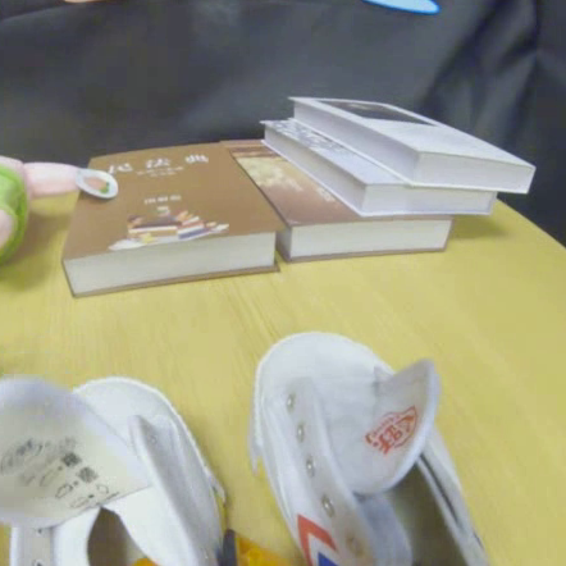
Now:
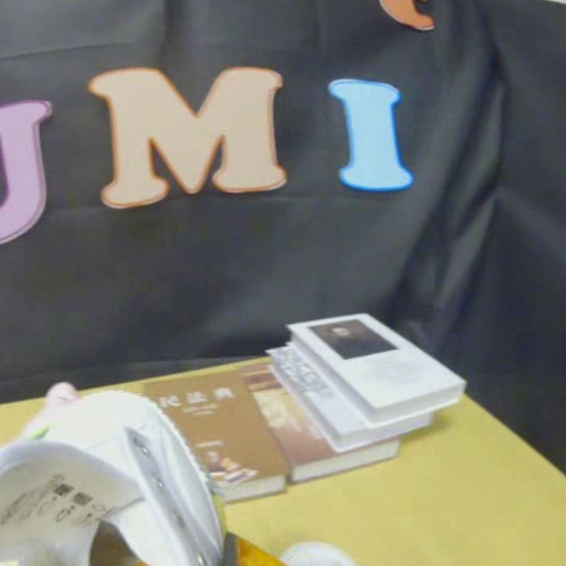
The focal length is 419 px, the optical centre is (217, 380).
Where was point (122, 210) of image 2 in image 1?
[85, 5]
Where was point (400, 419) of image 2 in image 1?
[450, 186]
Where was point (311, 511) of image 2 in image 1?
[322, 297]
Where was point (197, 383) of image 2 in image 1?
[164, 153]
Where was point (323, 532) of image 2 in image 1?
[342, 324]
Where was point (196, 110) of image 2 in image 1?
out of view
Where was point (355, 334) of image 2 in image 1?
[378, 110]
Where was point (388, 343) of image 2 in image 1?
[423, 121]
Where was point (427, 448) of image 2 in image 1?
[487, 253]
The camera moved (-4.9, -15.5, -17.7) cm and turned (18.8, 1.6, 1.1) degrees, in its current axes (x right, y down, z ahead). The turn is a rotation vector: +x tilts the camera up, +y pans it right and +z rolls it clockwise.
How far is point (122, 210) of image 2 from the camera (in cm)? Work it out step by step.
Same point in image 1: (85, 5)
Lens distortion: too large to triangulate
Depth by eye ≈ 70.5 cm
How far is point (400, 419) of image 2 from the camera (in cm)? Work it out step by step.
Same point in image 1: (450, 186)
Lens distortion: too large to triangulate
Depth by eye ≈ 52.4 cm
